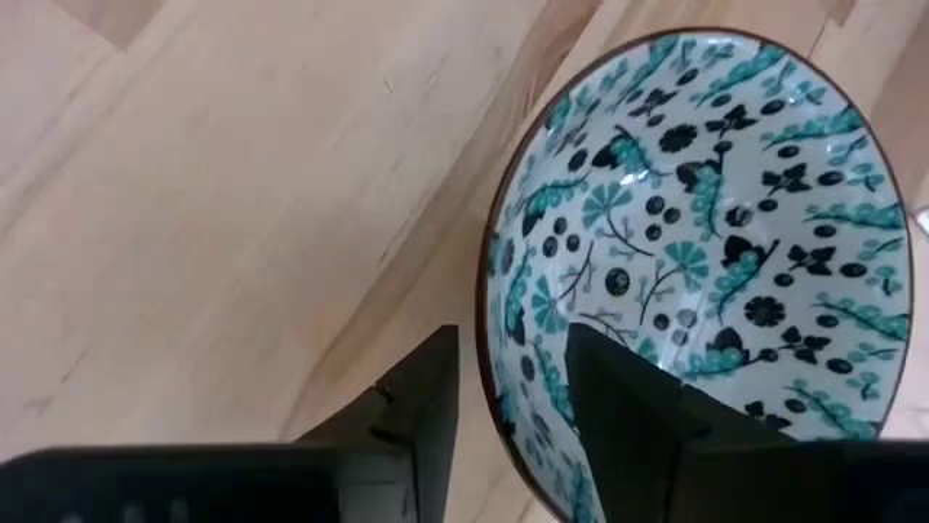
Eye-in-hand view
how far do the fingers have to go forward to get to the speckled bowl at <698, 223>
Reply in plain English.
The speckled bowl at <698, 223> lies ahead of the gripper tips, along the gripper axis, by 0.051 meters.
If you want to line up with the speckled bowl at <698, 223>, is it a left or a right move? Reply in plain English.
Horizontally, the speckled bowl at <698, 223> is offset from the gripper to the right.
